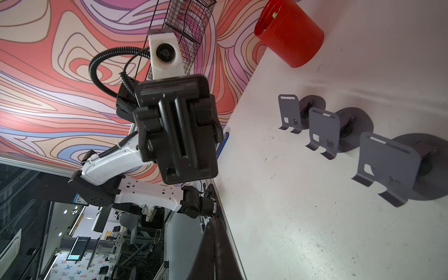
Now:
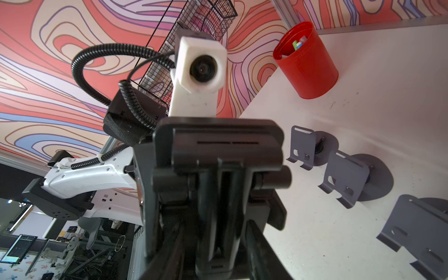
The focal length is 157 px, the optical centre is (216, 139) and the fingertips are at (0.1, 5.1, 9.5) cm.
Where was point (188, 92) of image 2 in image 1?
[160, 70]
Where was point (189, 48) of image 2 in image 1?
[151, 41]
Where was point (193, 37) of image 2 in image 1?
[155, 33]
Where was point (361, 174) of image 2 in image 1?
[335, 125]
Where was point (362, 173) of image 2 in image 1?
[336, 123]
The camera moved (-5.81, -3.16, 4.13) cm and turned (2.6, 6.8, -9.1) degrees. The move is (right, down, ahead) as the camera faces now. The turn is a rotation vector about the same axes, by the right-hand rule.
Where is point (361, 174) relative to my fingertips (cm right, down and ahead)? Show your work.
In image 1: (335, 125)
Lens distortion: small
With the camera's turn undone = (335, 125) rotated by (-2.6, -6.8, 9.1) degrees = (308, 149)
Disparity in x = 308 - 361 = -53 px
Pixels from centre = 308 - 216 = 92 px
Depth = (focal length * move right - pixels from centre * move ahead) / disparity = (157 * (-5.81) - 92 * 4.13) / (-53) = (-912.17 - 379.96) / (-53) = -1292.13 / (-53) = 24.4 cm
Right of the camera ~ 22.7 cm
Down from the camera ~ 5.0 cm
Offset = (right, down, depth) - fingertips = (22.7, 5.0, 24.4) - (0.1, 5.1, 9.5) = (22.6, -0.1, 14.9) cm
If I closed now, would that point be between the fingertips? no
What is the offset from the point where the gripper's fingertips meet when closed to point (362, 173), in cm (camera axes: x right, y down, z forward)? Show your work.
In image 1: (336, 123)
Lens distortion: small
With the camera's turn undone = (336, 123) rotated by (-2.6, -6.8, 9.1) degrees = (309, 147)
Disparity in x = 309 - 362 = -53 px
Pixels from centre = 309 - 216 = 93 px
Depth = (focal length * move right - pixels from centre * move ahead) / disparity = (157 * (-5.81) - 93 * 4.13) / (-53) = (-912.17 - 384.09) / (-53) = -1296.26 / (-53) = 24.5 cm
Right of the camera ~ 22.9 cm
Down from the camera ~ 4.9 cm
Offset = (right, down, depth) - fingertips = (22.9, 4.9, 24.5) - (0.1, 5.1, 9.5) = (22.8, -0.2, 15.0) cm
If I closed now, would that point be between the fingertips? no
